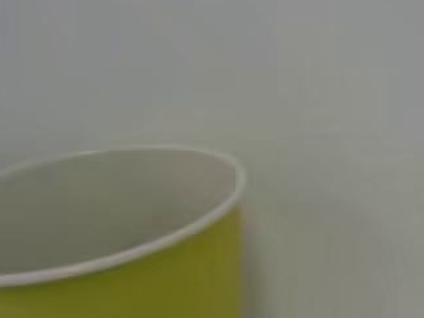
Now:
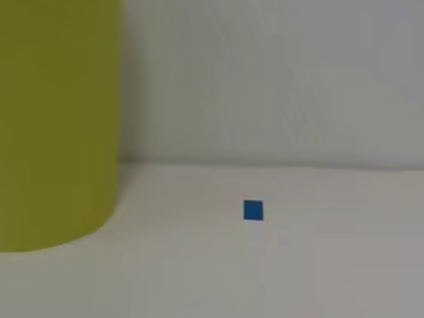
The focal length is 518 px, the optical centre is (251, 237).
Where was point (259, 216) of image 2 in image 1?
out of view
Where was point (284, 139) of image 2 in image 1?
out of view
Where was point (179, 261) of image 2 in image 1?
out of view
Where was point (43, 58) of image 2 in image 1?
out of view
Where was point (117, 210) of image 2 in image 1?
out of view
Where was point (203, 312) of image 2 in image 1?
out of view
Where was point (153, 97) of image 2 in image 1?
[276, 300]
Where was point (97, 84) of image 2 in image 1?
out of view
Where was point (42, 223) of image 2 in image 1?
out of view
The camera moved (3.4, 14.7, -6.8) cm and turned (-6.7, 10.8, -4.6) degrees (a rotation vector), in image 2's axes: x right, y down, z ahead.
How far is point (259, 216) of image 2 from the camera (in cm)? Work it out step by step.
Match in image 1: out of view, so can't triangulate
Depth: about 49.3 cm
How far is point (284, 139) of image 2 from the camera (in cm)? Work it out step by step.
Match in image 1: out of view, so can't triangulate
Depth: about 57.4 cm
